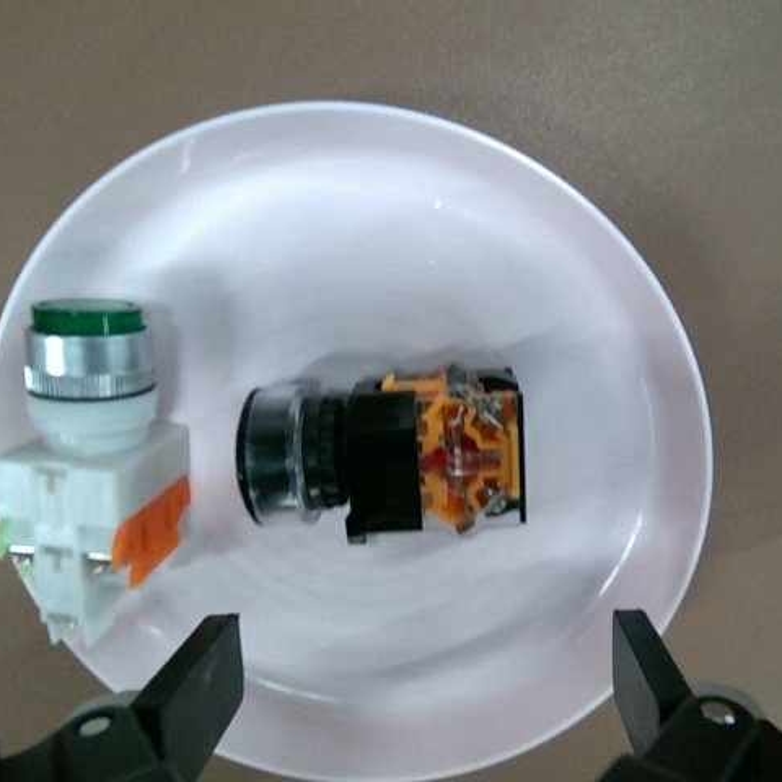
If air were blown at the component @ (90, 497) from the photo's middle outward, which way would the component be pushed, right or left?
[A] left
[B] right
A
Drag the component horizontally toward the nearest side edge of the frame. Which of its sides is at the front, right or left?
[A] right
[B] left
B
